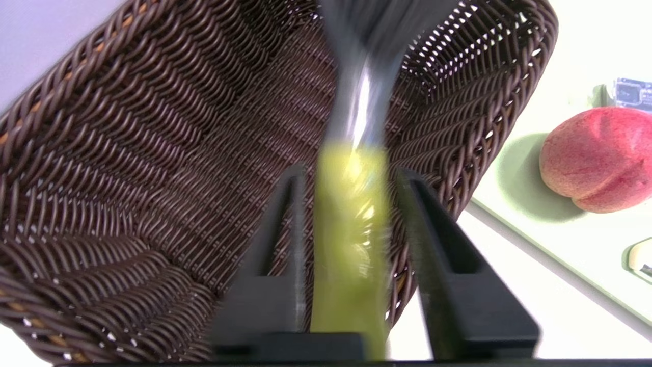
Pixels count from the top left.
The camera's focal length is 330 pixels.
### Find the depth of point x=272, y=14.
255mm

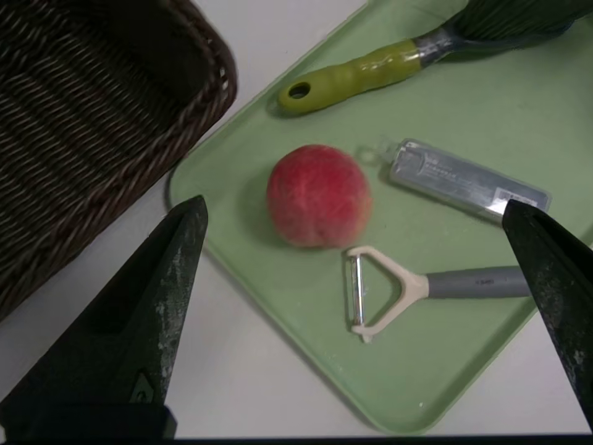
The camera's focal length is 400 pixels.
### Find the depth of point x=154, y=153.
219mm

